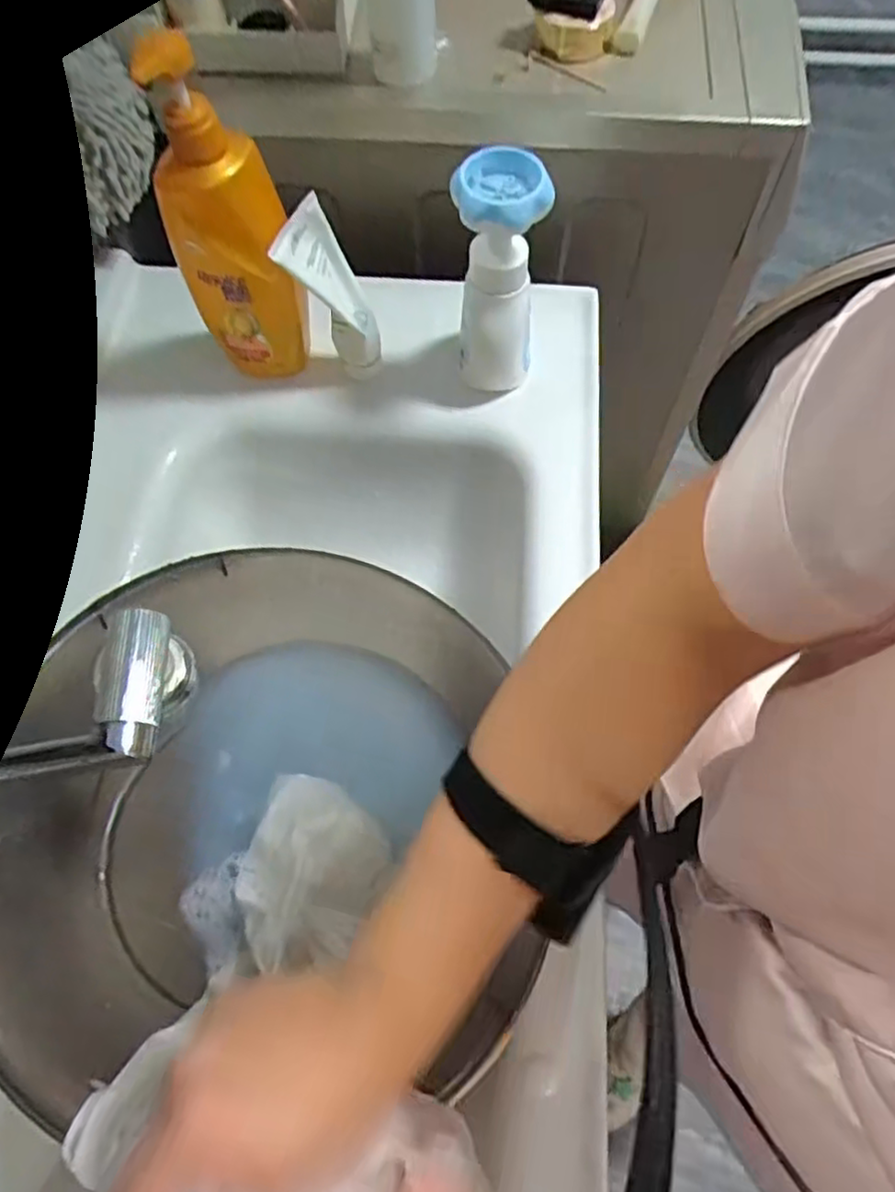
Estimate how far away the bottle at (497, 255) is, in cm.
55.7
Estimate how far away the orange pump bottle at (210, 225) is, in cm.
52.5
